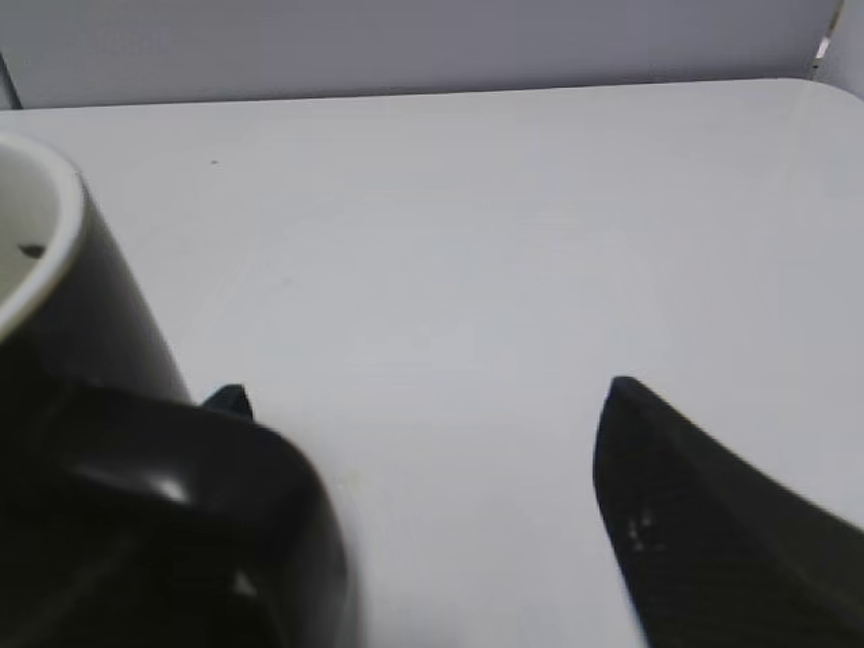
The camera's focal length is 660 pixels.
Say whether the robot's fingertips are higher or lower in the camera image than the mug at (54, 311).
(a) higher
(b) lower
(b) lower
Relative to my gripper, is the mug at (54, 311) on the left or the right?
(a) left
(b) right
(a) left
